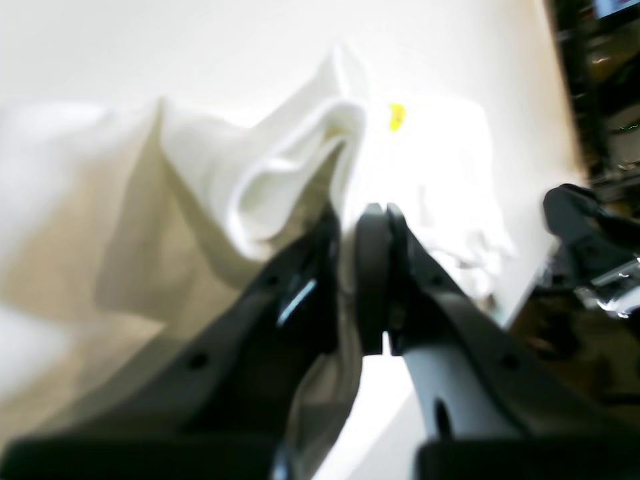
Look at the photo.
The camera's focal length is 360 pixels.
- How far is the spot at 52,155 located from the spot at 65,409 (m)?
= 0.091
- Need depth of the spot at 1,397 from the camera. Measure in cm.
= 12.0
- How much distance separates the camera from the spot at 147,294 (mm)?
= 147
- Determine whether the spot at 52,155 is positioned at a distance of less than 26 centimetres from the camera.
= yes
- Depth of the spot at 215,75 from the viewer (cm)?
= 19.9
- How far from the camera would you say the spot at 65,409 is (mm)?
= 129
